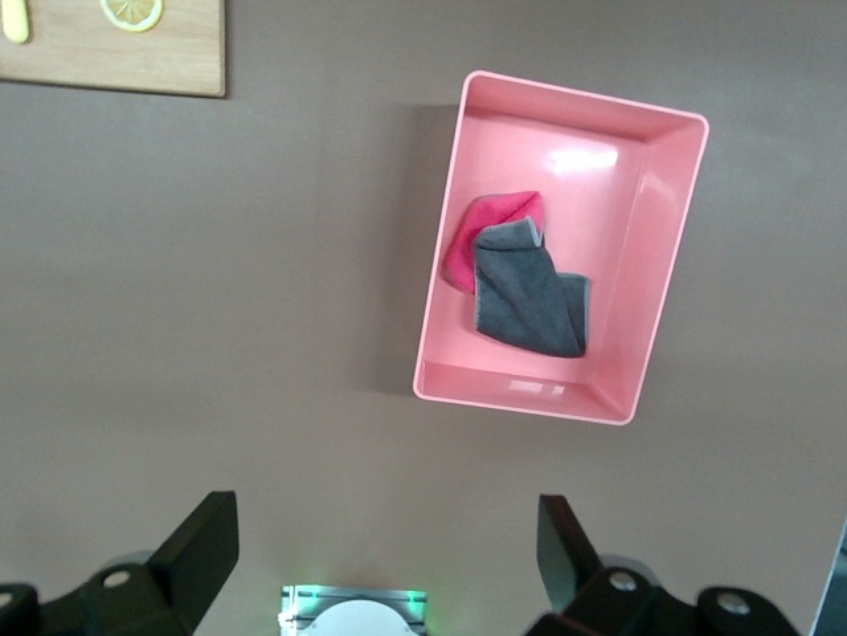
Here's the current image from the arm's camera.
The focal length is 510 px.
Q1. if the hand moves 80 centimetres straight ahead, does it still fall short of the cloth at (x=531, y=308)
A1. No.

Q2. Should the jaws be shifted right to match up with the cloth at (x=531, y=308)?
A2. Yes.

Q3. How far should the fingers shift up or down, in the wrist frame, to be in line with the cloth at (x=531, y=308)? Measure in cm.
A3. Up 2.4 centimetres.

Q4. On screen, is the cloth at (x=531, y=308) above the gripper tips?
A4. Yes.

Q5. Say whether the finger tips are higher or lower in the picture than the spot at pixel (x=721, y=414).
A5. Lower.

